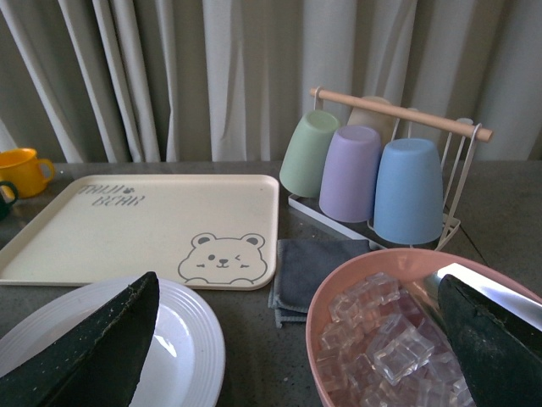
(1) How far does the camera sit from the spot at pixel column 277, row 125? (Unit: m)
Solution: Estimated at 0.662m.
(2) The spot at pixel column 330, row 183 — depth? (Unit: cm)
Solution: Roughly 41.7cm from the viewpoint.
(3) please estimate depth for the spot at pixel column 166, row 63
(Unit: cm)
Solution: I'd say 57.9cm.
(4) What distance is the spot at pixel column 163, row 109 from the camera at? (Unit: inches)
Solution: Depth: 25.5in.
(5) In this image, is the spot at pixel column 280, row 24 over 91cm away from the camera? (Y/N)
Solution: N.
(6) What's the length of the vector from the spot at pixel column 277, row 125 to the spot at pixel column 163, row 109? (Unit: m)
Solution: They're about 0.222m apart.
